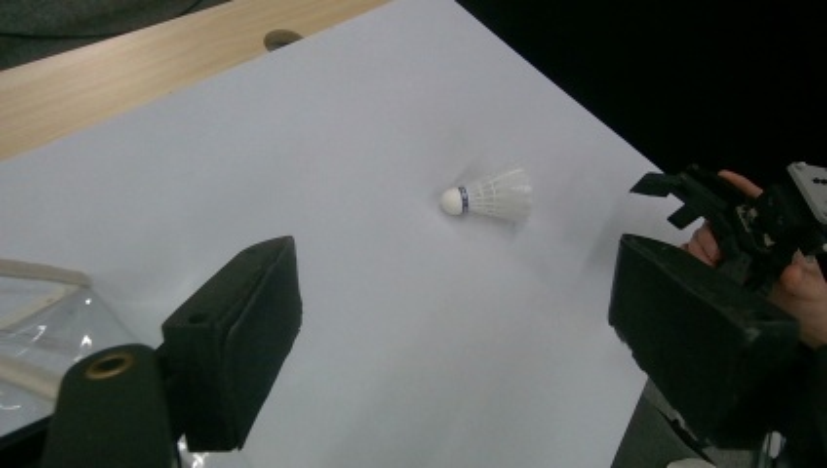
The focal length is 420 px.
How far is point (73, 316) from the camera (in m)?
0.28
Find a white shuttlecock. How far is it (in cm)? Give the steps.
Pixel: (494, 195)
Edges: (443, 195), (529, 195)
Apparent size = 529 - 443 = 86 px
Real size: about 7.9 cm
Distance from the camera = focal length * real size / apparent size = 420 * 7.9 / 86 = 38.6 cm
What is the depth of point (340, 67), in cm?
45.5
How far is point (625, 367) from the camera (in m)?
0.40
